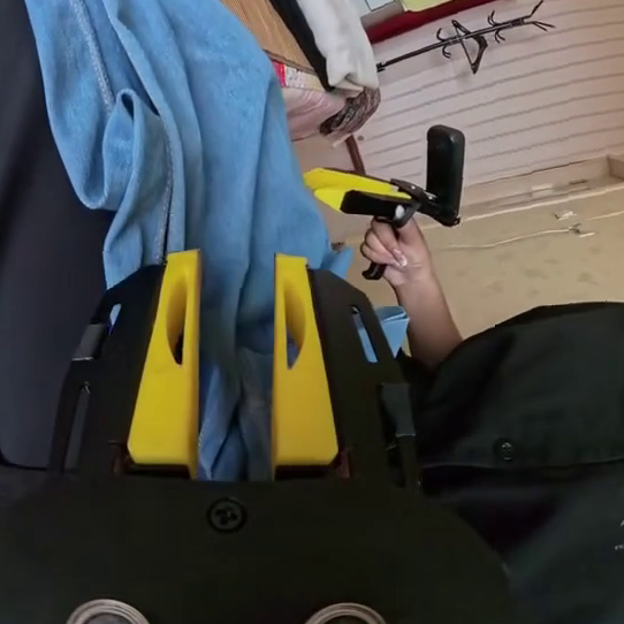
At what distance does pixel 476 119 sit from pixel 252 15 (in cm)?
287.3

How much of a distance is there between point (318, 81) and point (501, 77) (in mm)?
2669

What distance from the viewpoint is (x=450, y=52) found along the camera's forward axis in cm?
220.9

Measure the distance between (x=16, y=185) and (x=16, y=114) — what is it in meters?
0.043

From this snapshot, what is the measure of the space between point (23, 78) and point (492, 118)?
11.289 feet

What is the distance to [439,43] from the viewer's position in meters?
2.089

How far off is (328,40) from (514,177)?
9.439 ft

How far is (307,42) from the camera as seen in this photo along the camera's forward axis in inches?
27.16

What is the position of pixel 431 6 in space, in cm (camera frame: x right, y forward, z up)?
(114.1, 184.6, 238.6)

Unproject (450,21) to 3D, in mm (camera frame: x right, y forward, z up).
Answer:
(1395, 2038, 2439)

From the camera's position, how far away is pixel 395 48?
2.353 metres

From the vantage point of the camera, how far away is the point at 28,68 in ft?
0.328

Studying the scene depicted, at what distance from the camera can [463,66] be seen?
2.283m

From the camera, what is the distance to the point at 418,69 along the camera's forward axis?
2.425m

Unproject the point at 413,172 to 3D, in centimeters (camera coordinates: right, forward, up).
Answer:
(108.0, 306.5, 136.3)

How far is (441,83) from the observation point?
8.012ft

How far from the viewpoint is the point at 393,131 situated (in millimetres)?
2873
